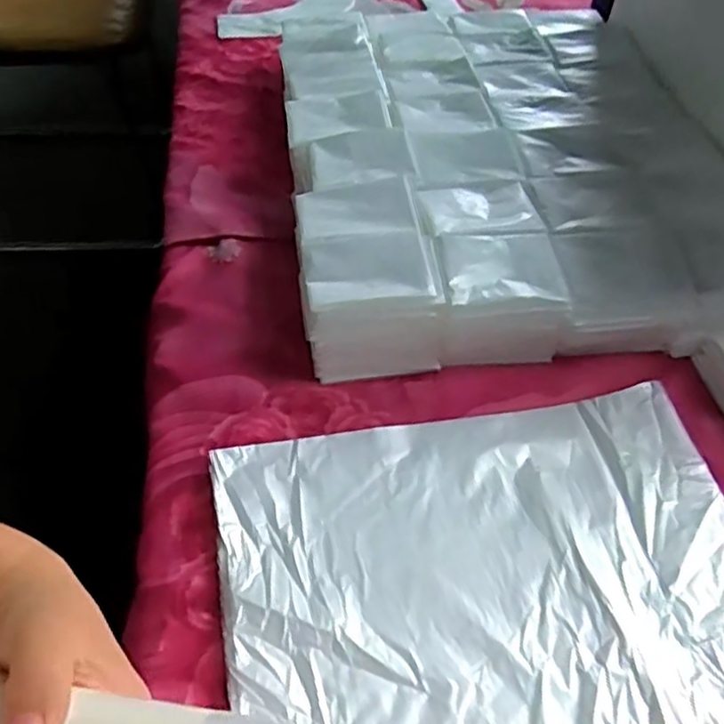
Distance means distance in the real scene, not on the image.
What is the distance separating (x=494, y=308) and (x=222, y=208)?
28.1cm

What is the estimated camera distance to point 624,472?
0.44 meters

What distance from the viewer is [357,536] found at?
0.40 m

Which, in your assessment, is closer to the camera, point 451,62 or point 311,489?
point 311,489

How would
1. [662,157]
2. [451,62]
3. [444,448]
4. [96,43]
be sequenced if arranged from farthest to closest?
[96,43] → [451,62] → [662,157] → [444,448]

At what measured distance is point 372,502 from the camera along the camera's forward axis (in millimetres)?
414

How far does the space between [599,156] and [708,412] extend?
22.4 centimetres

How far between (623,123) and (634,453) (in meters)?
0.30

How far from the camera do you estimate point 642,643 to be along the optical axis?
36.6cm

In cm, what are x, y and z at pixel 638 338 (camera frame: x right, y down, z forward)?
(20.2, -1.7, 49.8)

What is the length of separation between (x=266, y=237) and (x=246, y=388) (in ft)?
0.55

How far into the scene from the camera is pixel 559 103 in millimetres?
611

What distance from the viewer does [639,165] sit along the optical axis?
55.0 cm

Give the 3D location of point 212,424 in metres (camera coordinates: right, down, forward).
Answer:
(-0.099, 0.042, 0.450)

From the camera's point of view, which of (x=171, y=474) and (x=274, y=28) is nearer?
(x=171, y=474)

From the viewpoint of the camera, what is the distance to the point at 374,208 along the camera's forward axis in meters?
0.50

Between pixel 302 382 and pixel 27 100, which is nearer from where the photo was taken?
pixel 302 382

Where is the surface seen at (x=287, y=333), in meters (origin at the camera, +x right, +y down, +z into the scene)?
(-0.054, -0.020, 0.495)

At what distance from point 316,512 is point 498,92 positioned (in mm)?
436

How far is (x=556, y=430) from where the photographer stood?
0.45 m

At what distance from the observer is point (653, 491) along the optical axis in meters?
0.43

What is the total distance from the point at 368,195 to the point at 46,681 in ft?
1.26

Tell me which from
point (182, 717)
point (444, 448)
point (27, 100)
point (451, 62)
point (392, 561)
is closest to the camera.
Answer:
point (182, 717)
